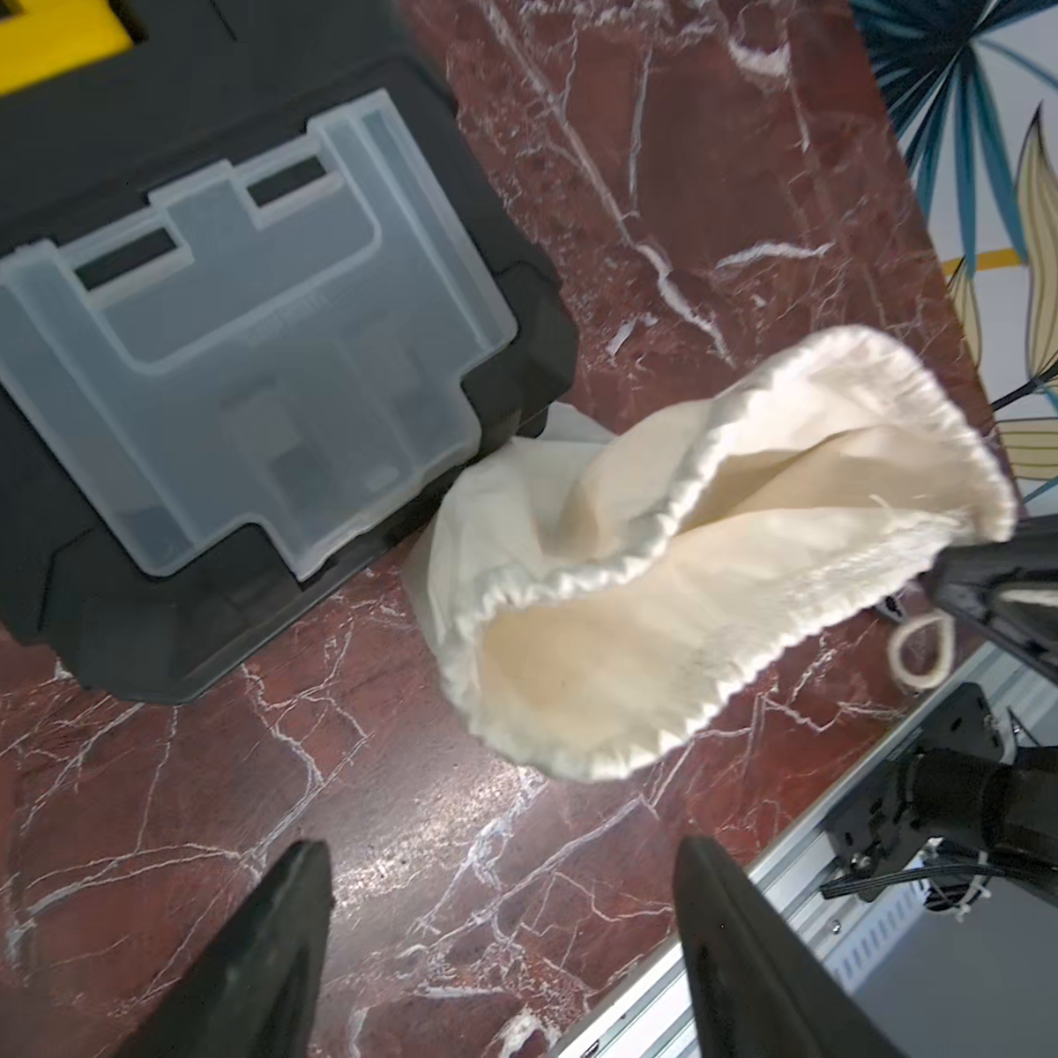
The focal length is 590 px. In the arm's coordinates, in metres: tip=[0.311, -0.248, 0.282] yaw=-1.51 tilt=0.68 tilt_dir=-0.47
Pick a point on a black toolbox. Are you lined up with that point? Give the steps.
Black toolbox: pixel (204, 367)
Where the gripper would land if it went straight down: (327, 670)
Error right in the image ≈ -0.054 m
Error up in the image ≈ 0.097 m
Image right, in the arm's axes = (cos(yaw), sin(yaw)) = (cos(-1.51), sin(-1.51)) = (0.061, -0.998)
Image up, in the arm's axes = (-sin(yaw), cos(yaw)) = (0.998, 0.061)
Move = error right × image right + error up × image up = -0.054 × (0.061, -0.998) + 0.097 × (0.998, 0.061) = (0.094, 0.060) m
Target = tip + move = (0.311, -0.248) + (0.094, 0.060) = (0.405, -0.188) m
Length of the move = √(0.094² + 0.060²) = 0.112 m
Lined up (within 0.02 m)? 0.112 ≥ 0.02, so no
